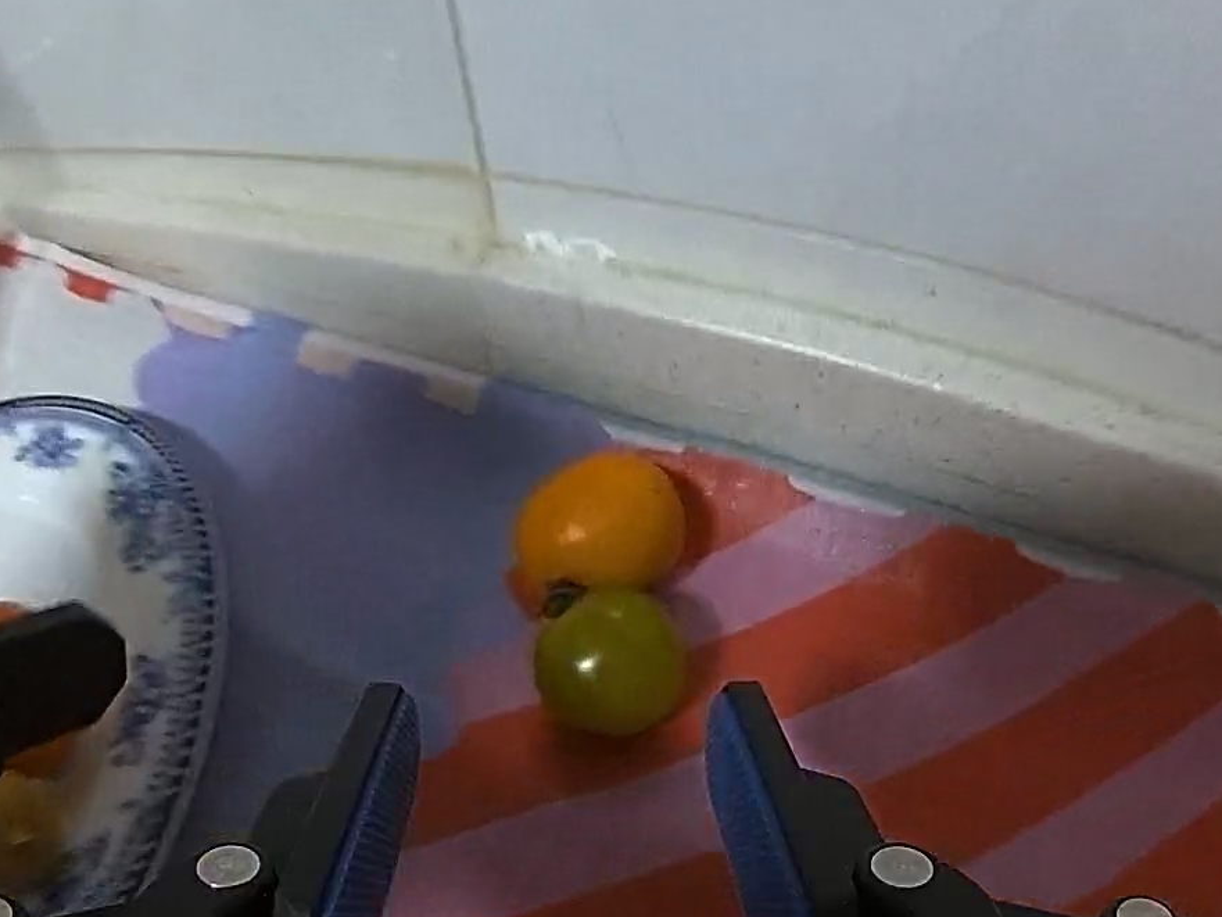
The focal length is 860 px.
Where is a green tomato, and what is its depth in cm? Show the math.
Position in the image: (609, 659)
Edges: (533, 663), (688, 663)
Apparent span = 688 - 533 = 155 px
Actual span: about 2.9 cm
Depth = focal length * actual span / apparent span = 860 * 2.9 / 155 = 16.1 cm
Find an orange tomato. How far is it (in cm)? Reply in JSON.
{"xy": [599, 523], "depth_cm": 16.8}
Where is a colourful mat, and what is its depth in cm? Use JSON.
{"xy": [1036, 770], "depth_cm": 14.3}
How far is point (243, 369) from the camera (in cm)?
24.1
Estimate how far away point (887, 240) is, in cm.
15.7
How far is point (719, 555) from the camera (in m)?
0.183
